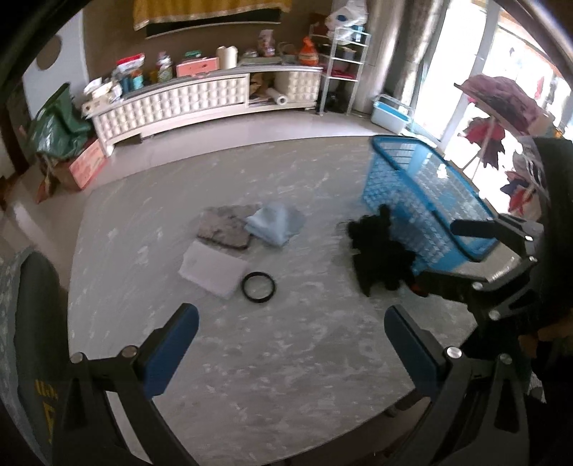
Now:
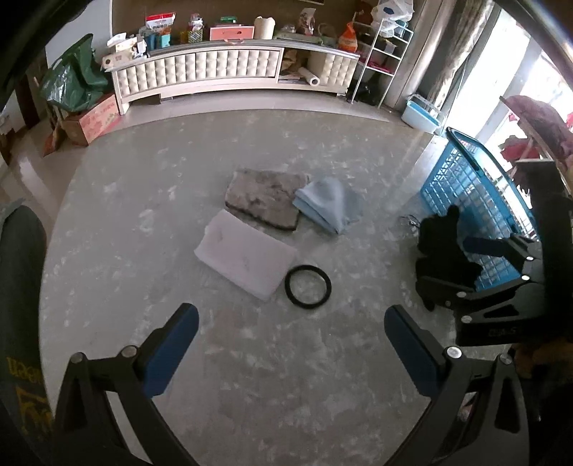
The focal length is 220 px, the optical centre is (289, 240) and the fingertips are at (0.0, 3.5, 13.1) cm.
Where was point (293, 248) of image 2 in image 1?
[245, 261]
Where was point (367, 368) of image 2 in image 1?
[311, 345]
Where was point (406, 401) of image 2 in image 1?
[355, 373]
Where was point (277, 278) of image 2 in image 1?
[233, 283]
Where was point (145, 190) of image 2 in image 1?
[139, 232]
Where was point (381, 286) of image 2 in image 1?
[321, 281]
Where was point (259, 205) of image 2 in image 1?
[220, 233]
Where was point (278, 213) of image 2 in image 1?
[234, 237]
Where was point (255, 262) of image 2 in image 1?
[218, 274]
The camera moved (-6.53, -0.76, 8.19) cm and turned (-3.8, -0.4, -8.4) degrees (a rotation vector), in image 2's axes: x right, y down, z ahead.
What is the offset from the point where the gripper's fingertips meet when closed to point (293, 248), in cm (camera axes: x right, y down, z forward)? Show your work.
Same point in image 1: (245, 261)
Lens distortion: small
With the camera's turn undone = (245, 261) rotated by (3.8, 0.4, 8.4) degrees = (245, 240)
Shift in x = 245 − 293 = -48 px
Pixels from centre = 245 − 289 = -44 px
Depth = (focal length × move right − pixels from centre × move ahead) ÷ shift = (220 × (-6.53) − (-44) × 8.19) ÷ (-48) = (-1436.6 − (-360.36)) ÷ (-48) = -1076.24 ÷ (-48) = 22.4 cm
Right of the camera = (x − centre x) × depth ÷ focal length = (293 − 289) × 22.4 ÷ 220 = 0.4 cm
Down from the camera = (y − centre y) × depth ÷ focal length = (248 − 240) × 22.4 ÷ 220 = 0.8 cm
Offset = (right, down, depth) − fingertips = (0.4, 0.8, 22.4) − (0.0, 3.5, 13.1) = (0.4, -2.7, 9.3) cm
Would the fingertips close on that exact spot? no
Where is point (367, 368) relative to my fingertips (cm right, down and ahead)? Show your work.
Same point in image 1: (311, 345)
Lens distortion: too large to triangulate
Estimated depth ≈ 18.1 cm
Right of the camera ≈ 7.7 cm
Down from the camera ≈ 12.6 cm
Offset = (right, down, depth) − fingertips = (7.7, 12.6, 18.1) − (0.0, 3.5, 13.1) = (7.7, 9.1, 5.0) cm
Would the fingertips close on that exact spot? no
